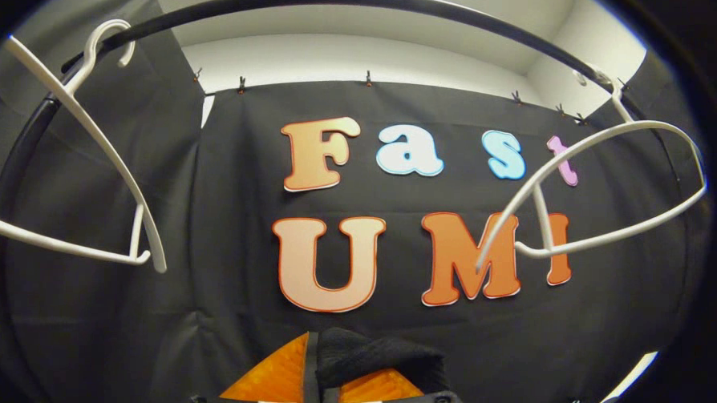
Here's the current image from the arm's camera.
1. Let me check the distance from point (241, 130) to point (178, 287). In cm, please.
About 65.8 centimeters.
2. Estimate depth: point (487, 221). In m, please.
About 0.713 meters.
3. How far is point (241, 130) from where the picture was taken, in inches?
About 33.3 inches.
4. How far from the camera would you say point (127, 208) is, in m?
About 0.441 meters.
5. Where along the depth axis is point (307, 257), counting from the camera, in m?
About 0.670 meters.
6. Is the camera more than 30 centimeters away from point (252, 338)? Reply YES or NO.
YES.
